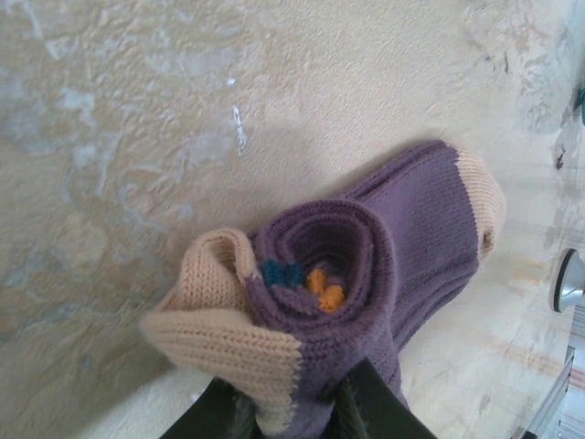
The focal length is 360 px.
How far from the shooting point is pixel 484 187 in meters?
0.161

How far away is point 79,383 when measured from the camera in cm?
7.8

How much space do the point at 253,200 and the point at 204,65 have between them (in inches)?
1.46

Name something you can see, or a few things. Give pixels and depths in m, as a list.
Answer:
- part-rolled purple sock (366, 275): 0.083 m

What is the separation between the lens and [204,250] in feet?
0.263

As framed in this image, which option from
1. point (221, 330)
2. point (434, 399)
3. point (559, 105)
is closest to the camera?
point (221, 330)

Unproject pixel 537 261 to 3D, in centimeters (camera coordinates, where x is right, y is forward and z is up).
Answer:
(22.2, 31.6, -3.9)

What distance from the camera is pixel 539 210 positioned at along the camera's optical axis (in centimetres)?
29.4

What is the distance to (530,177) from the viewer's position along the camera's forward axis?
263mm

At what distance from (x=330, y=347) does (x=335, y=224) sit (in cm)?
3.6

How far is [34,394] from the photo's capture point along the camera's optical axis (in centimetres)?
7.3

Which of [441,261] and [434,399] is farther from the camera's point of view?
[434,399]

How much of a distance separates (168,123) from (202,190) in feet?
0.059

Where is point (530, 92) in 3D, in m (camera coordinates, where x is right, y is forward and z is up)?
(0.160, 0.233, 0.082)

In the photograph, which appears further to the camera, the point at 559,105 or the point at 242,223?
the point at 559,105

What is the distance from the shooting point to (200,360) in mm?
65

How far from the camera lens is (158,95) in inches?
3.11

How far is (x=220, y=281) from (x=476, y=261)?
0.451 ft
